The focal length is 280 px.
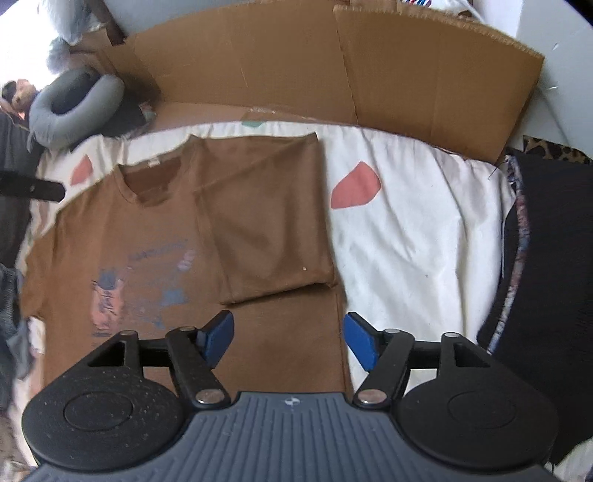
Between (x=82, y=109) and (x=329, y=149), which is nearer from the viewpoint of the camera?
(x=329, y=149)

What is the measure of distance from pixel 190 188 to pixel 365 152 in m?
0.266

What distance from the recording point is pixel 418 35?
20.7 centimetres

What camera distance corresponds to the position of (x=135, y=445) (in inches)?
1.39

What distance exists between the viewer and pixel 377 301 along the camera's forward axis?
0.943 feet

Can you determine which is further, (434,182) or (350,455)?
(434,182)

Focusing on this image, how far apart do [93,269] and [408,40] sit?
1.893 ft

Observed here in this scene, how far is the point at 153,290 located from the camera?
34.9 cm

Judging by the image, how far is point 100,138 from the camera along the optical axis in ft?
1.522

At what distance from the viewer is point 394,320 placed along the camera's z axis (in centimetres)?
27.5

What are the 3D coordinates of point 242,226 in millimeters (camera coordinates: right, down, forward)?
(-69, -32, 355)

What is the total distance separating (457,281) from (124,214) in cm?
50.7

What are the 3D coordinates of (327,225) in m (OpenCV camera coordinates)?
(0.039, -0.030, 0.332)

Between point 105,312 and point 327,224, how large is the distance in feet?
1.219

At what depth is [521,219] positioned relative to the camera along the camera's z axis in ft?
0.608

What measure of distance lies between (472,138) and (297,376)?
378mm

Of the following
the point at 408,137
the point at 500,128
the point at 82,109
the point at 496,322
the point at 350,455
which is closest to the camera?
the point at 350,455

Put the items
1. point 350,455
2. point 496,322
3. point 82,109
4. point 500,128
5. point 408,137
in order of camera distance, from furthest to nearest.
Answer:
point 82,109
point 408,137
point 500,128
point 496,322
point 350,455

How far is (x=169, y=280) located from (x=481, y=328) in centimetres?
38.2

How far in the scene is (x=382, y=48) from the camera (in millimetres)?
251

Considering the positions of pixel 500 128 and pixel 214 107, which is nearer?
pixel 500 128

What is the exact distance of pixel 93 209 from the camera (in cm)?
43.3

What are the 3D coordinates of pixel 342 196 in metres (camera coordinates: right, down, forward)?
(0.059, -0.068, 0.340)
